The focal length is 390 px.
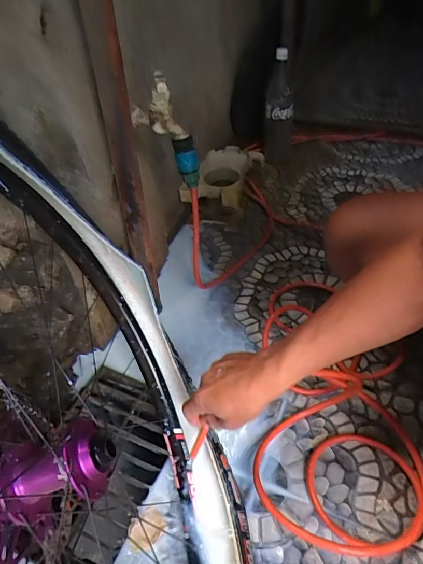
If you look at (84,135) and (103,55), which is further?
(84,135)

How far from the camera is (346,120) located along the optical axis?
1.436 m

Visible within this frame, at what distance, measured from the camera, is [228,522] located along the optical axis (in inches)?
20.82

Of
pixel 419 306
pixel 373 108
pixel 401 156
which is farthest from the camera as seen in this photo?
pixel 373 108

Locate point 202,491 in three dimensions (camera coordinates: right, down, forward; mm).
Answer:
(-13, 301, 557)

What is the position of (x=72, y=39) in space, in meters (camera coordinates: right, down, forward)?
(-0.191, -0.333, 0.534)

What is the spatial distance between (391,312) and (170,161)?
676 millimetres

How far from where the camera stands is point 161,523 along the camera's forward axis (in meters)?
0.565

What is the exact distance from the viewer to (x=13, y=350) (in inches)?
23.30

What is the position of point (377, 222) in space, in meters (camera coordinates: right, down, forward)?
(0.219, -0.079, 0.515)

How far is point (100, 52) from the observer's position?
456mm

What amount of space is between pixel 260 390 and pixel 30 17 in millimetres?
535

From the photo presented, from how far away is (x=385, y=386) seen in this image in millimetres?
687

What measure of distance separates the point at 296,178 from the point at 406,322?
0.894m

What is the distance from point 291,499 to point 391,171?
100.6 cm

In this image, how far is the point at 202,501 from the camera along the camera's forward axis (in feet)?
1.811

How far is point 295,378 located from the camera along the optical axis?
0.456m

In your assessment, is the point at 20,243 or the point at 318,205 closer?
the point at 20,243

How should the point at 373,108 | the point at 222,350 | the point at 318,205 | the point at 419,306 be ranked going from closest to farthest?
the point at 419,306 < the point at 222,350 < the point at 318,205 < the point at 373,108

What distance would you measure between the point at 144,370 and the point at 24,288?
22.0 cm

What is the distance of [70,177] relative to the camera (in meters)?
0.596

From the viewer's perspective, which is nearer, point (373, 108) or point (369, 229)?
point (369, 229)

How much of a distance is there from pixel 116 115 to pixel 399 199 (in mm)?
432
